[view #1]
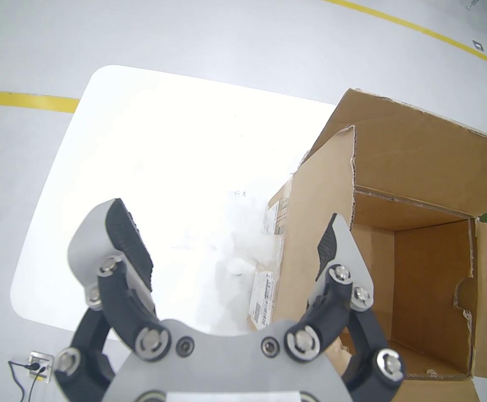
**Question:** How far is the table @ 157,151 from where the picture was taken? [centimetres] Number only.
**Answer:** 43.2

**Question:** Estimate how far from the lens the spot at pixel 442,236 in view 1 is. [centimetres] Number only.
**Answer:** 34.9

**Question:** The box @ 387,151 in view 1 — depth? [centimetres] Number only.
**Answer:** 22.3

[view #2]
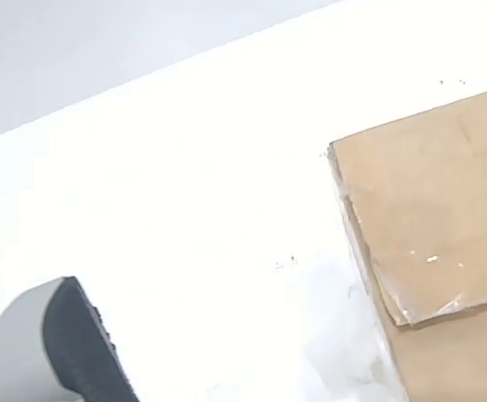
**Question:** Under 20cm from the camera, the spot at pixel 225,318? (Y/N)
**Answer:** N

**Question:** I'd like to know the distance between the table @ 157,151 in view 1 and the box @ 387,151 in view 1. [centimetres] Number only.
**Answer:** 40.8

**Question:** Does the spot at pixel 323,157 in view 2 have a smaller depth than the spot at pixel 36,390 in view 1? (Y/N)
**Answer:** Y

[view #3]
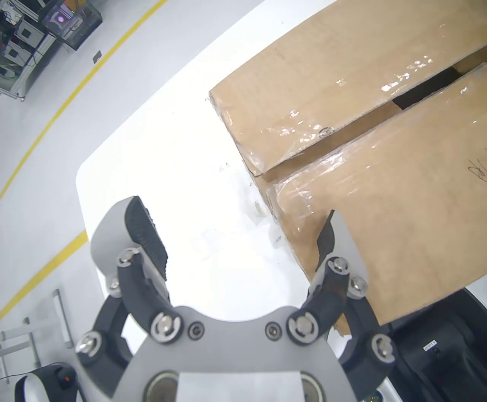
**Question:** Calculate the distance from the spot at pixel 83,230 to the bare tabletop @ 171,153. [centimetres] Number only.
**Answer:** 151.5

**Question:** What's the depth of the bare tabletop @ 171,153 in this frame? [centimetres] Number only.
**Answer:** 40.0

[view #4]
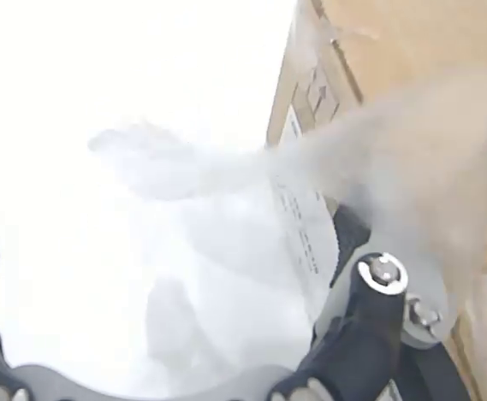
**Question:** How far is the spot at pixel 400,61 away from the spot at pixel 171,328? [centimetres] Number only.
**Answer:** 20.6

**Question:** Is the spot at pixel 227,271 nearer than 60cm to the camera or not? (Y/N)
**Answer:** Y

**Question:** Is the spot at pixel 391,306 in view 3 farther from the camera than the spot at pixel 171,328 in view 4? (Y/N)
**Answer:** N

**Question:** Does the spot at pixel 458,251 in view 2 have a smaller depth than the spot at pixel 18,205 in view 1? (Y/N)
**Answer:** Y

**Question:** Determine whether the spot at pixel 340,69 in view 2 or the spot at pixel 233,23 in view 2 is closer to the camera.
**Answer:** spot at pixel 340,69 in view 2

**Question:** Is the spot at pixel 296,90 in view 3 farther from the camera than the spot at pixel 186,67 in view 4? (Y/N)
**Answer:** N

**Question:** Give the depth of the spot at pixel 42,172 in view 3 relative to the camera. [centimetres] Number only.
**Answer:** 174.4

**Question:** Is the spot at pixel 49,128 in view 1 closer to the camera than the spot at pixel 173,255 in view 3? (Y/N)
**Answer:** N

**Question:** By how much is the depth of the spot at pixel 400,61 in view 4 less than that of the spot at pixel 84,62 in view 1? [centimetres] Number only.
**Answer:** 101.6

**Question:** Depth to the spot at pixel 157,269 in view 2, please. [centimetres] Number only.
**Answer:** 44.3

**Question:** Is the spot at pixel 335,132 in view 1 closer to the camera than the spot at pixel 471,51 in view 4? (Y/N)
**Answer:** N

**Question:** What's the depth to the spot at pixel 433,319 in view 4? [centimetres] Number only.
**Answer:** 9.6

